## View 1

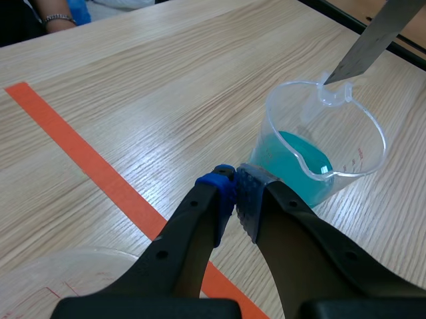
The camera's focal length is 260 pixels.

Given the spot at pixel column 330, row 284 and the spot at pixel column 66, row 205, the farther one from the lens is the spot at pixel column 66, row 205.
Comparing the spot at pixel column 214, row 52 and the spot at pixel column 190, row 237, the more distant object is the spot at pixel column 214, row 52.
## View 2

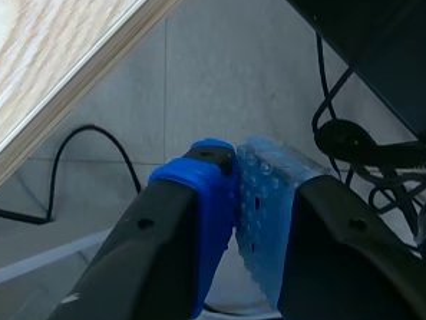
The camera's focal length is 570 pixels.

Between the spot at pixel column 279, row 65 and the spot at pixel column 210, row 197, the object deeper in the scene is the spot at pixel column 279, row 65.
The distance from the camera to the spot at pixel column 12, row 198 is 1.072 metres.
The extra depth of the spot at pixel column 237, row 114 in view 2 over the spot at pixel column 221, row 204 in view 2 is 0.824 metres.
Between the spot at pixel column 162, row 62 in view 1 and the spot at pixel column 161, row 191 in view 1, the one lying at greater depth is the spot at pixel column 162, row 62 in view 1.
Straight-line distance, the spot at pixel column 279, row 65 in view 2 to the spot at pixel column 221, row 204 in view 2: 0.819 metres.
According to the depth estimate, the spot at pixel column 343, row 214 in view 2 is 0.089 metres from the camera.
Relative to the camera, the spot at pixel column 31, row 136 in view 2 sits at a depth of 0.150 metres.
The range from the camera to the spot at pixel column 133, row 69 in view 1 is 0.311 metres.
